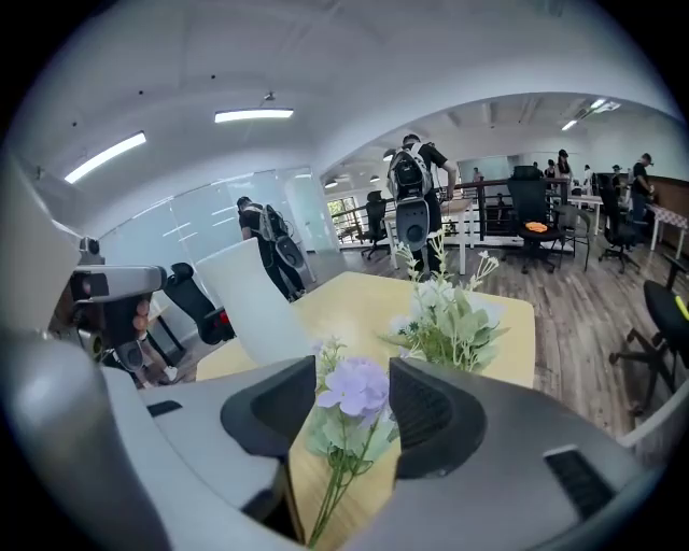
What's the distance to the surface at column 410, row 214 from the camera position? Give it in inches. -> 54.5
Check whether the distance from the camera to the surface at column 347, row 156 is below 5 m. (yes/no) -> yes
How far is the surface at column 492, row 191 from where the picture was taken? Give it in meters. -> 2.044
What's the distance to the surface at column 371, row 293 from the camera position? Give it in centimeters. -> 50.6
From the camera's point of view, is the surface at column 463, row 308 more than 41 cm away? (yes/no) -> no
